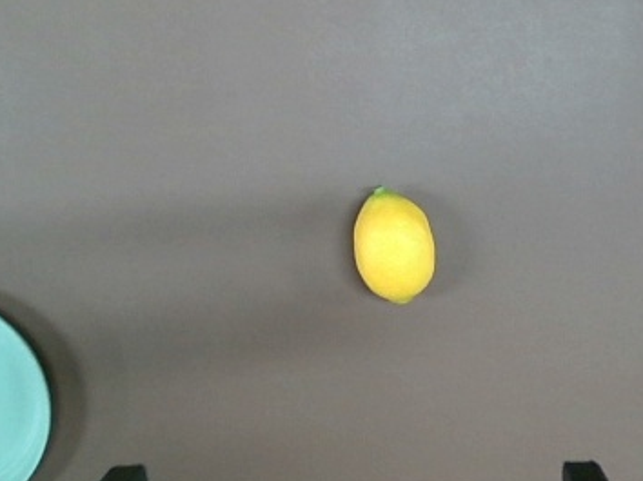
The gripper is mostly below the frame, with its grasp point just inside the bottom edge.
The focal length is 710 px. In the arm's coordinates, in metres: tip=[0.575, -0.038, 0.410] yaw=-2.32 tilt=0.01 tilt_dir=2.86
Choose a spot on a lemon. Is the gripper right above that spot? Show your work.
Lemon: pixel (393, 233)
Spot straight below the gripper: (382, 236)
Offset right in the picture ~ 0.008 m
Offset up in the picture ~ 0.002 m
Picture right, in the arm's axes = (cos(yaw), sin(yaw)) = (cos(-2.32), sin(-2.32)) = (-0.681, -0.732)
Picture up, in the arm's axes = (-sin(yaw), cos(yaw)) = (0.732, -0.681)
Move = offset right * picture right + offset up * picture up = 0.008 * (-0.681, -0.732) + 0.002 * (0.732, -0.681) = (-0.004, -0.007) m
Target = tip + move = (0.575, -0.038) + (-0.004, -0.007) = (0.571, -0.045) m
Distance to move = sqrt((-0.004)**2 + (-0.007)**2) = 0.008 m
Lined up (within 0.02 m)? 0.008 < 0.02, so yes
